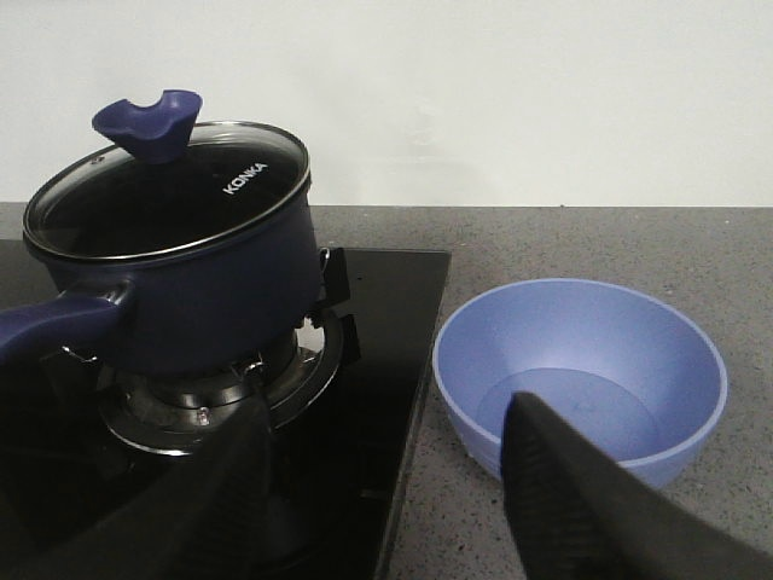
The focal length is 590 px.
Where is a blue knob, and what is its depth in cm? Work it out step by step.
Pixel: (151, 121)
Edge pixels: (146, 106), (158, 163)
Size in pixels = sqrt((158 - 146)^2 + (163 - 106)^2) = 58 px
Actual size: about 3.6 cm
Distance from the camera = focal length * actual size / size in pixels = 590 * 3.6 / 58 = 36.6 cm
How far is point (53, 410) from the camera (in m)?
0.428
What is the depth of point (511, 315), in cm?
38.3
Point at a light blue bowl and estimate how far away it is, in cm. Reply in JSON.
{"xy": [580, 364], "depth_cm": 38.5}
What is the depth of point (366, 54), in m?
0.572
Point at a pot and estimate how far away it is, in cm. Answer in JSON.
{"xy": [195, 303], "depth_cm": 32.3}
